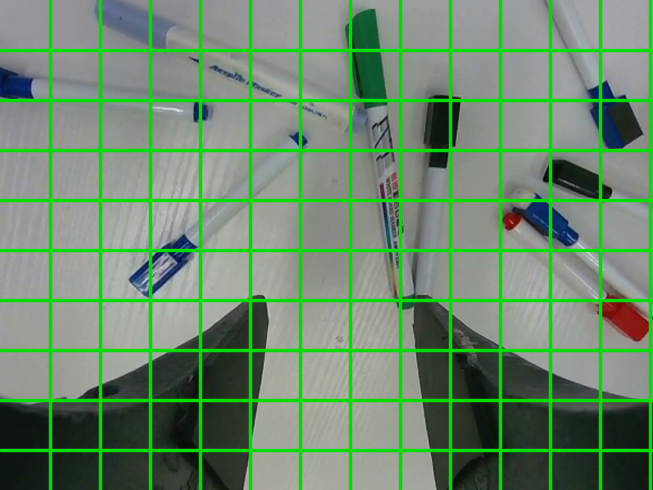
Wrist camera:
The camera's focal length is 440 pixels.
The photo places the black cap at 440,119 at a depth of 0.201 m.
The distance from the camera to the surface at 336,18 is 0.200 m.
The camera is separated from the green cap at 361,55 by 0.195 m.
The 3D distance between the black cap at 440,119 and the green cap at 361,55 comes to 0.046 m.
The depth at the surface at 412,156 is 0.213 m.
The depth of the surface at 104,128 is 0.200 m.
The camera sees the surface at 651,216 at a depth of 0.220 m.
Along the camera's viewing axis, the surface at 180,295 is 0.216 m out.
